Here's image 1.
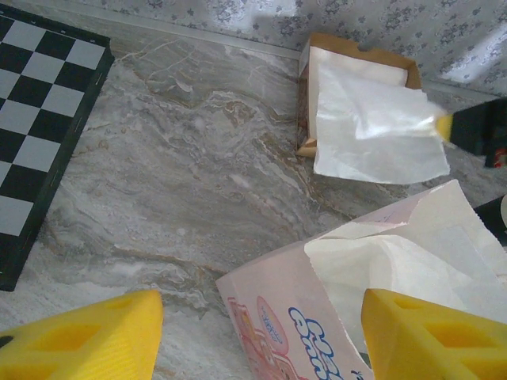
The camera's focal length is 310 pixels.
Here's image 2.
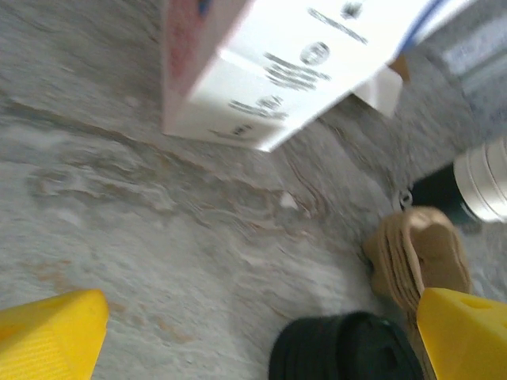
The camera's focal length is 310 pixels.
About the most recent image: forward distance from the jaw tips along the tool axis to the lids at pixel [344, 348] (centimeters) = 7.9
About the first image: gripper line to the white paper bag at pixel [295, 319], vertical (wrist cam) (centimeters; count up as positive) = -8.5
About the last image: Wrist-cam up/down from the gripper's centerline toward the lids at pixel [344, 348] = down
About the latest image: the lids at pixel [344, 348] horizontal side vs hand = right
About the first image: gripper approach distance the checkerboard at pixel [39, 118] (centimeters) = 31.7
